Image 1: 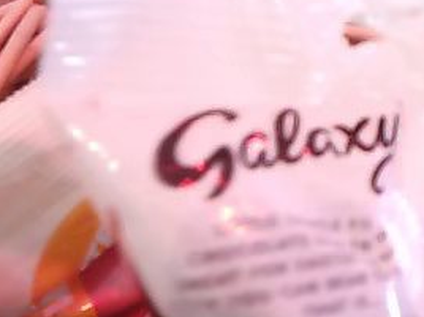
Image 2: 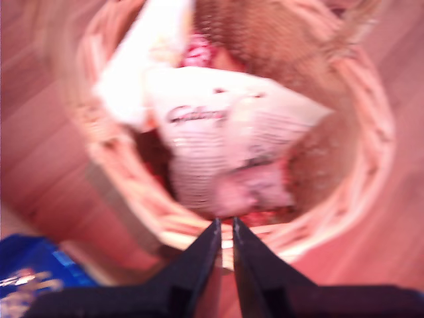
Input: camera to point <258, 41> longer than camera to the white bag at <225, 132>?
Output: Yes
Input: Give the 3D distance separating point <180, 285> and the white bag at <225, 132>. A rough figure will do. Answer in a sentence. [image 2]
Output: The real-world distance between point <180, 285> and the white bag at <225, 132> is approximately 14 centimeters.
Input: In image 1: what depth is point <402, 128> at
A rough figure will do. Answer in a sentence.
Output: In camera coordinates, point <402, 128> has a depth of 10 centimeters.
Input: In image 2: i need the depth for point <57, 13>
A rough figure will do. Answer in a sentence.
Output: Along the camera's viewing axis, point <57, 13> is 34 centimeters out.
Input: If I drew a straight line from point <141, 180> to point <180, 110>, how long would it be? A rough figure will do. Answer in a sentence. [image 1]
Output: distance from point <141, 180> to point <180, 110> is roughly 1 centimeter
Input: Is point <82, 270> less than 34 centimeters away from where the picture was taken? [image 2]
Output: Yes
